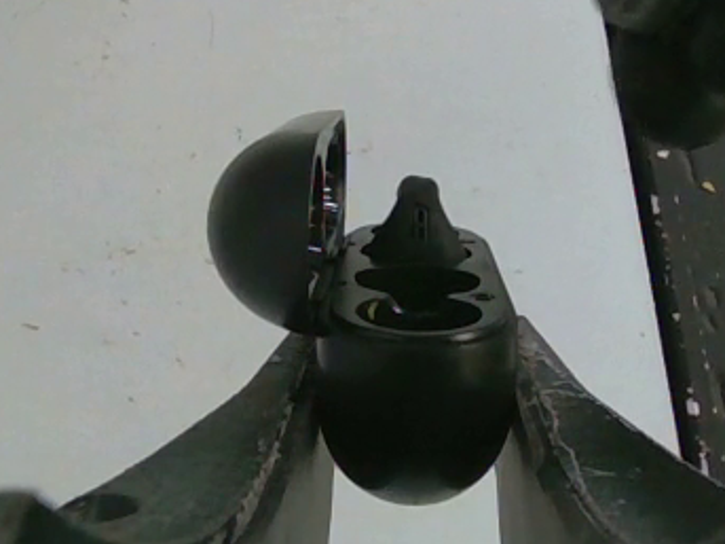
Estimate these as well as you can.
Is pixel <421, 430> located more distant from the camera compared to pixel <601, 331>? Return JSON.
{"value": false}
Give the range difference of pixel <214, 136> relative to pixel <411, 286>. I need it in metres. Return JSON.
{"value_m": 0.218}
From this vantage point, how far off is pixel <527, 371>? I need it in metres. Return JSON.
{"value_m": 0.110}
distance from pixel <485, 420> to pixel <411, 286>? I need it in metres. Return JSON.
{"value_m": 0.025}
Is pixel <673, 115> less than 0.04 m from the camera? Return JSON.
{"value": false}
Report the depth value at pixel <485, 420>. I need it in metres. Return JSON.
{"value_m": 0.098}
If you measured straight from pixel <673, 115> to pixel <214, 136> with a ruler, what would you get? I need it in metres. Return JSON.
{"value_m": 0.252}
